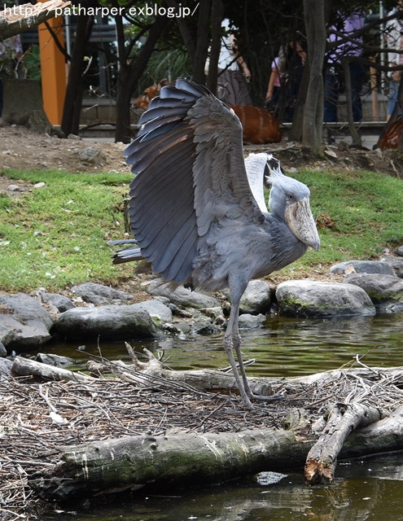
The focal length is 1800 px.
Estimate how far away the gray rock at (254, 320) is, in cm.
1762.1
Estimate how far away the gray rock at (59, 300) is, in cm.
1682.7
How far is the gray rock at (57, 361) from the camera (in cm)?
1391.0
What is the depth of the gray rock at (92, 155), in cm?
2369.8
